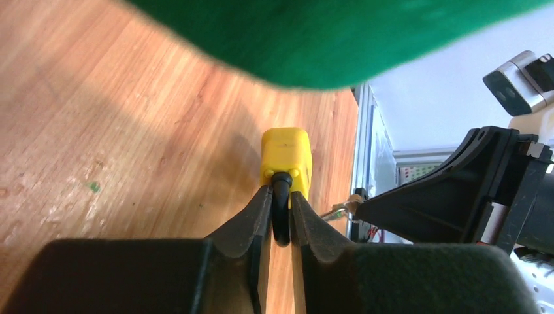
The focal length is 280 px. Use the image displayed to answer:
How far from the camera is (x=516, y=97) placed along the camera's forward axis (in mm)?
199

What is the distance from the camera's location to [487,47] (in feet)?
1.319

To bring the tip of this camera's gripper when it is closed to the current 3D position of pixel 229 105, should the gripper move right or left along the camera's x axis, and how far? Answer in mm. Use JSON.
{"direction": "left", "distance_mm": 31}

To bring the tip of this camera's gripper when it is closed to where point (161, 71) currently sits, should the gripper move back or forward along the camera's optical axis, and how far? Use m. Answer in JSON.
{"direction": "back", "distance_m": 0.018}

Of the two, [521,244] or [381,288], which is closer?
[381,288]

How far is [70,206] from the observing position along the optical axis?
9.6cm

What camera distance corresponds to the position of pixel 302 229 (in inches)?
3.56

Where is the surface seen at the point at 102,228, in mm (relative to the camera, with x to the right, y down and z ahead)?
(-67, 25, 104)

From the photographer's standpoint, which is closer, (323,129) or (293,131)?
(293,131)

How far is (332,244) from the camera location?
77mm

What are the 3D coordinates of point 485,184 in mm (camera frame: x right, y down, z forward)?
(138, 16, 189)

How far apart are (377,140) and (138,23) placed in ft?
1.514

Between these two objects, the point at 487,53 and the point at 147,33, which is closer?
the point at 147,33

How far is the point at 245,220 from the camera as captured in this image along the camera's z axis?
0.318 feet

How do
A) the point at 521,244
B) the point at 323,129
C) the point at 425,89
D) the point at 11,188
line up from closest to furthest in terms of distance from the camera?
the point at 11,188, the point at 521,244, the point at 323,129, the point at 425,89

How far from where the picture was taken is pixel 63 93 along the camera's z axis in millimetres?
96

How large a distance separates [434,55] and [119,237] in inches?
19.04

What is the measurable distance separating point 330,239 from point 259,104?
137mm

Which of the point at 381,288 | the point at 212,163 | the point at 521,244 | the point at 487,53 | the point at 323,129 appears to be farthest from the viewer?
the point at 487,53

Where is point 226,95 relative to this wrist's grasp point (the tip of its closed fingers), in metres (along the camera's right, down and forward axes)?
(-0.033, -0.057, 0.020)

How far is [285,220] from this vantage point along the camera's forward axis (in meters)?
0.126

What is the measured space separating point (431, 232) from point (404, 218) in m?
0.021

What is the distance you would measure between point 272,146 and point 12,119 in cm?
10.5

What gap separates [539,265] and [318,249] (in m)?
0.222

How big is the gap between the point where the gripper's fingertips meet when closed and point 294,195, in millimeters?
20

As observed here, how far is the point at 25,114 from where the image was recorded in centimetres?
8.7

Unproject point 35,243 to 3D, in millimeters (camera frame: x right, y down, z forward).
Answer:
(-77, 26, 87)
